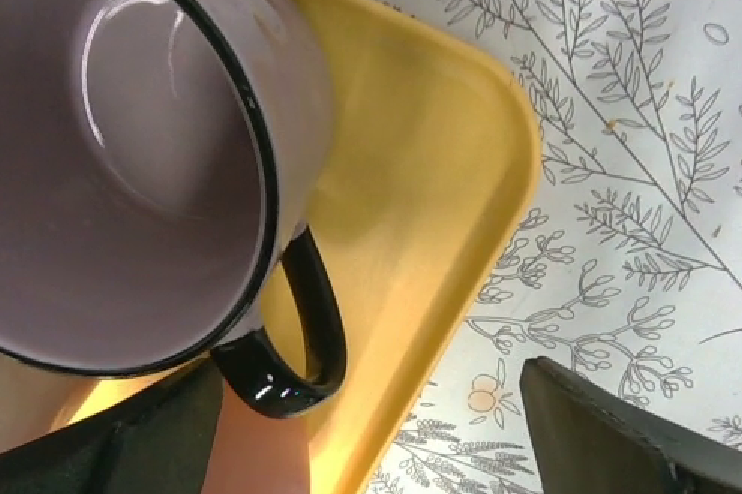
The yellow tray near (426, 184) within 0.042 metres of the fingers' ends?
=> no
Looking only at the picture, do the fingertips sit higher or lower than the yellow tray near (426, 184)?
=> lower
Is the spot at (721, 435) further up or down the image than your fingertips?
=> down
